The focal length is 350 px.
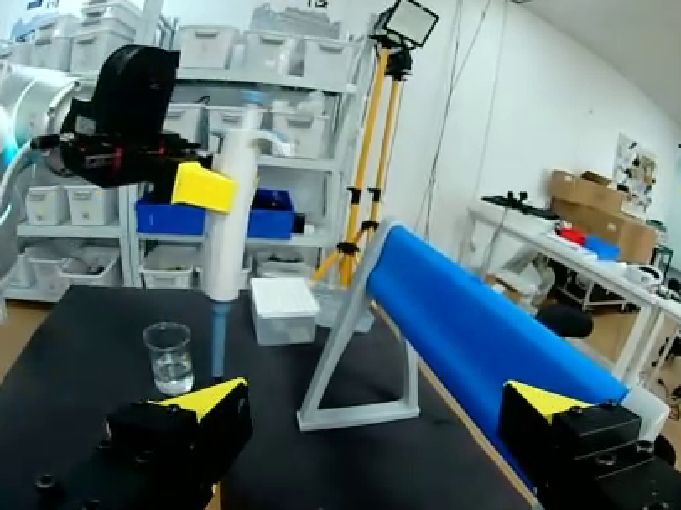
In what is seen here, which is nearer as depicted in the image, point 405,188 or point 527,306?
point 527,306

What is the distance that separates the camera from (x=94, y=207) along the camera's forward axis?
5.208 feet

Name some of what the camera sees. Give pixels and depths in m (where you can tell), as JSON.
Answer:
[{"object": "beaker", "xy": [166, 356]}, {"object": "white tip box", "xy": [284, 309], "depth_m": 0.575}, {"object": "held pipette", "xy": [222, 228], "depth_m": 0.229}]

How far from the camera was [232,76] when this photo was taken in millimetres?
1526

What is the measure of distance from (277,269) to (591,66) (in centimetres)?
358.0

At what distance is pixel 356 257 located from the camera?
1.882m

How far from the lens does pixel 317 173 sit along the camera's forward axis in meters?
2.346

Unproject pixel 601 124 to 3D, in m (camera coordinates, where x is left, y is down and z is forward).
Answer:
(-2.738, -1.428, 2.834)

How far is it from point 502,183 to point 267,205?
197.1cm

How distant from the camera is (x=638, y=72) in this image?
2.435 meters

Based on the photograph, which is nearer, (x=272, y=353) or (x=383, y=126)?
(x=272, y=353)

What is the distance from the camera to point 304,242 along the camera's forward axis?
1905 mm

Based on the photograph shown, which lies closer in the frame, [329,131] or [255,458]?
[255,458]

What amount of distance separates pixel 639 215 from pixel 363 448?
4984 millimetres

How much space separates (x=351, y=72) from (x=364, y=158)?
49.3 cm

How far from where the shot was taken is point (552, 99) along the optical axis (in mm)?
2608

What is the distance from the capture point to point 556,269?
2879 mm

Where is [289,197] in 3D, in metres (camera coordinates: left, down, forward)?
(0.318, -0.355, 2.147)
